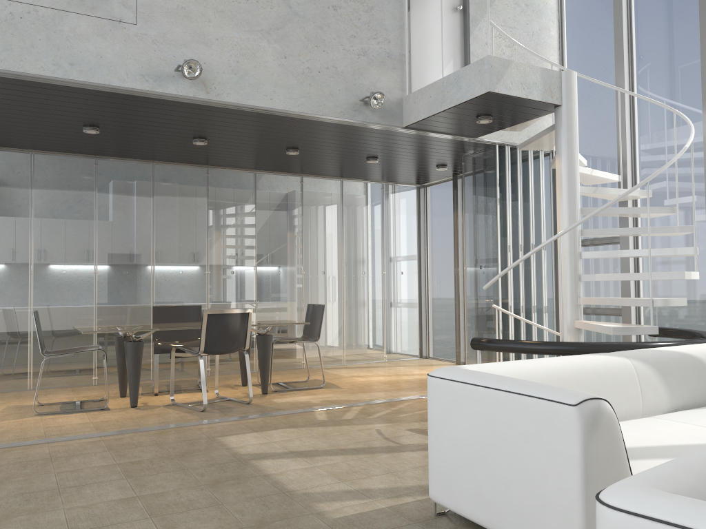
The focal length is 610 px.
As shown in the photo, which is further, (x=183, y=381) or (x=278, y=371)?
(x=278, y=371)

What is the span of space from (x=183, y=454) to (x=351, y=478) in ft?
4.15

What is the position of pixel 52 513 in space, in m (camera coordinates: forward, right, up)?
(3.03, -1.49, -1.24)

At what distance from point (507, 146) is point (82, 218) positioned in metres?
4.95

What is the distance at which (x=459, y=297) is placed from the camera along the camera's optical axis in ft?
28.4

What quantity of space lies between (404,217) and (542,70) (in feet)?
14.0

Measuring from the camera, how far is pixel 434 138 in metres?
6.56

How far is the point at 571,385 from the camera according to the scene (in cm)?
313

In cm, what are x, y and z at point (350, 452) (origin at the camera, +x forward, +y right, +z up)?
(409, -2, -126)

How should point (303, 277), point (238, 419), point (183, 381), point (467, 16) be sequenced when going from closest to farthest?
point (238, 419) < point (467, 16) < point (183, 381) < point (303, 277)

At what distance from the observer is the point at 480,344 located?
4761 mm

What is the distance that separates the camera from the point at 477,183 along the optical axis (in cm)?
706

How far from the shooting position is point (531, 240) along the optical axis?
22.8 ft

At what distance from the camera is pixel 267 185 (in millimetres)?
8311

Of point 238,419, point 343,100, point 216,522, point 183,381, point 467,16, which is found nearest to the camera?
point 216,522

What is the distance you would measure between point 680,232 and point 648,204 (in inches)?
36.9

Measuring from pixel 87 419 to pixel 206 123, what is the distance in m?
2.89

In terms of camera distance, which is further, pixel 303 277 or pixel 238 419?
pixel 303 277

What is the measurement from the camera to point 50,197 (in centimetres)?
701

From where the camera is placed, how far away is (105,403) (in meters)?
6.00

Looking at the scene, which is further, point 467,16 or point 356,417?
point 467,16

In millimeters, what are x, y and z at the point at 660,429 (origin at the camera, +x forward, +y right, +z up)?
(3012, 1513, -813)

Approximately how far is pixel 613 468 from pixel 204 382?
4053 millimetres
